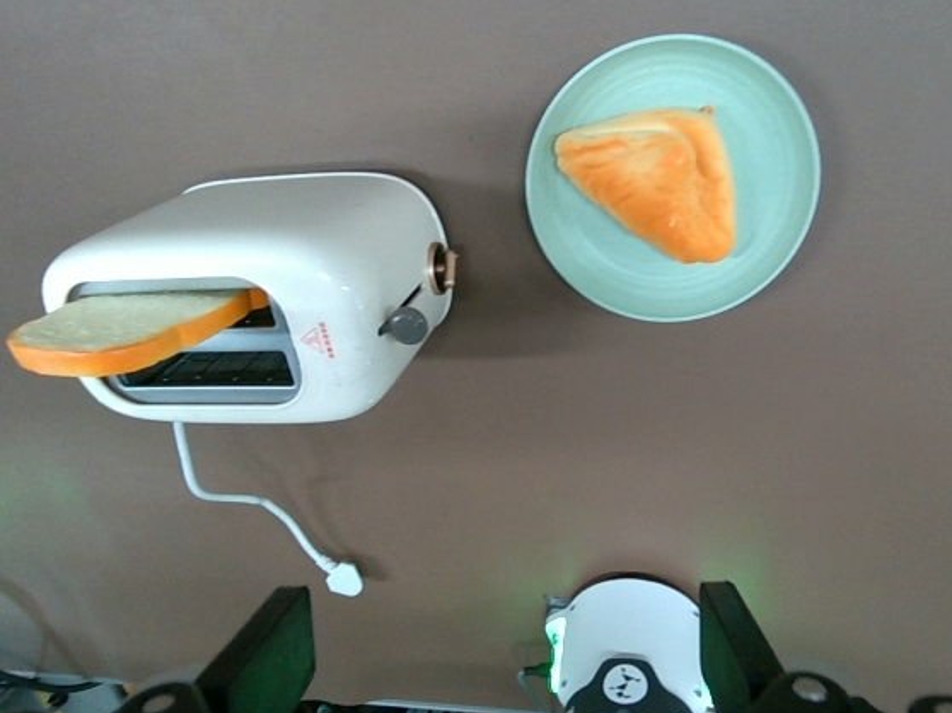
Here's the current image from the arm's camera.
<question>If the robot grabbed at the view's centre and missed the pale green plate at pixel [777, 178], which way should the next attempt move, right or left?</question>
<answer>right</answer>
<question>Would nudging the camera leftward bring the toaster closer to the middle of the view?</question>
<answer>yes</answer>
